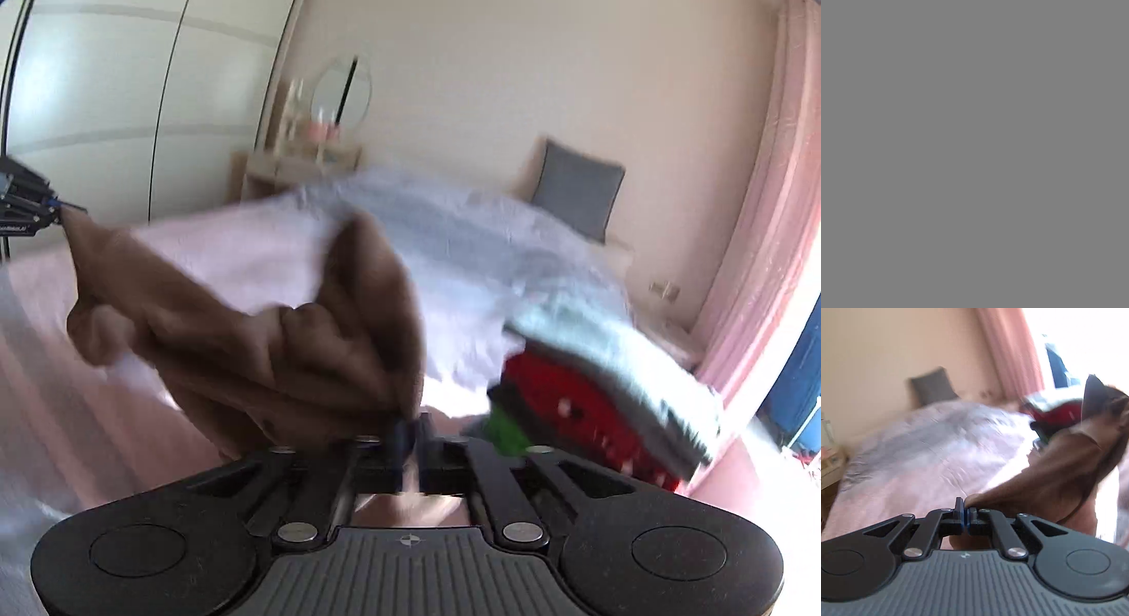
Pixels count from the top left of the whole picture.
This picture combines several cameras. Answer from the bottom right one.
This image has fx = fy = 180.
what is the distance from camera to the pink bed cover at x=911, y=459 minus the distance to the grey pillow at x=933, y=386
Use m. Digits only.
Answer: -0.61
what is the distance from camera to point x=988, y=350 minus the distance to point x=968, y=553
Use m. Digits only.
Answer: 1.85
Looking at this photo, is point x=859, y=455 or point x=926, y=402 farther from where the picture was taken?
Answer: point x=926, y=402
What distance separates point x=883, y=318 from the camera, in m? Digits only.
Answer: 1.30
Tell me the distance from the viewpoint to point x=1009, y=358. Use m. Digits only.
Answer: 1.68
